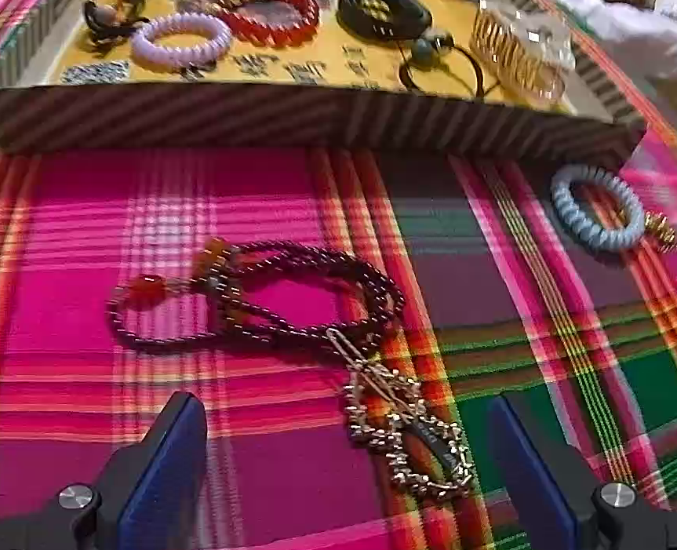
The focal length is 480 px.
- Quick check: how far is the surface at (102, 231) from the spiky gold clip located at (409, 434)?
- around 12.5 centimetres
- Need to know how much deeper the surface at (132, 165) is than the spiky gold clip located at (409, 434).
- around 4.2 centimetres
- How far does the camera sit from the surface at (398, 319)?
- around 16.1 centimetres
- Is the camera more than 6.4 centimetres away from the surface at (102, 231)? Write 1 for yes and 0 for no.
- 1
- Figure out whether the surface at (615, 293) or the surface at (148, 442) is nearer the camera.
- the surface at (148, 442)
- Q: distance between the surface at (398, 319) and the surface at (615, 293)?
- around 10.6 centimetres
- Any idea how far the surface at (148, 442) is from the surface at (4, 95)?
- around 14.9 centimetres
